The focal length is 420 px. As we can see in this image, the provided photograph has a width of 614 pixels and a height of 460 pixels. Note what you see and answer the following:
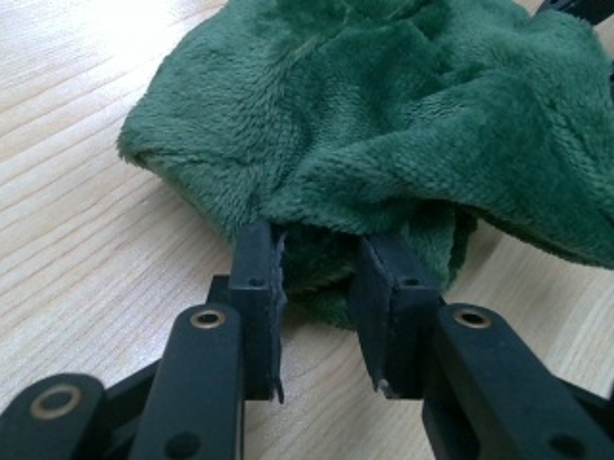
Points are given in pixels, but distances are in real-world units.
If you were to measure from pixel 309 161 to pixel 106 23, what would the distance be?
0.494ft

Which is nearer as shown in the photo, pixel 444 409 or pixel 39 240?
pixel 444 409

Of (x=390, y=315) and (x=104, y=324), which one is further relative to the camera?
(x=104, y=324)

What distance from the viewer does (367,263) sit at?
0.087 meters

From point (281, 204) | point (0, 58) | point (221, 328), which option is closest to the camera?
point (221, 328)

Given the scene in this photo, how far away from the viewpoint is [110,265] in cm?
12.2

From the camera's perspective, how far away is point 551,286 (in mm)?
152

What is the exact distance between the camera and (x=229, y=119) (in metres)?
0.091

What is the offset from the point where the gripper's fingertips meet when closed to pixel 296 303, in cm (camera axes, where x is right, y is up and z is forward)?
(-0.3, -1.3, 0.4)

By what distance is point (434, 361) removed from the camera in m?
0.074

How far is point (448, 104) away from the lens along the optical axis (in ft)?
0.301

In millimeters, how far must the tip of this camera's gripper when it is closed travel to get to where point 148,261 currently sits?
50

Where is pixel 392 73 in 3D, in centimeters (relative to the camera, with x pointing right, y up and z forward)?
(2.0, 3.7, 10.0)

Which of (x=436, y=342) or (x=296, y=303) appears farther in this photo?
(x=296, y=303)

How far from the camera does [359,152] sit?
86 millimetres

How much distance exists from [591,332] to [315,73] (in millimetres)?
126

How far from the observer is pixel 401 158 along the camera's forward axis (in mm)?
85

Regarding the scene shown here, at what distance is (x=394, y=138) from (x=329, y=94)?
0.81 inches

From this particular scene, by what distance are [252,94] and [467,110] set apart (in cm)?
4.5

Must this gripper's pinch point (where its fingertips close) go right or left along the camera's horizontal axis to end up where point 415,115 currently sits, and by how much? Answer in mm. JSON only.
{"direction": "right", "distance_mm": 24}

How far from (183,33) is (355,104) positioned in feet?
0.418

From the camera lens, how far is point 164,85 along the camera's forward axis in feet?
0.306

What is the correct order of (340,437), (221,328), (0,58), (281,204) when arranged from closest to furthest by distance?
(221,328)
(281,204)
(340,437)
(0,58)

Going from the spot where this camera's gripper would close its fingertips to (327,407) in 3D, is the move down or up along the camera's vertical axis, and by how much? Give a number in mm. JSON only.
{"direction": "down", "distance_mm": 41}

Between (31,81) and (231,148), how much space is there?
11.7 cm

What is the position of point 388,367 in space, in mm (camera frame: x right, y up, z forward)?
(15, -25, 78)

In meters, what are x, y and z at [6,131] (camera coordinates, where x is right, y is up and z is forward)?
(-0.107, 0.035, 0.139)
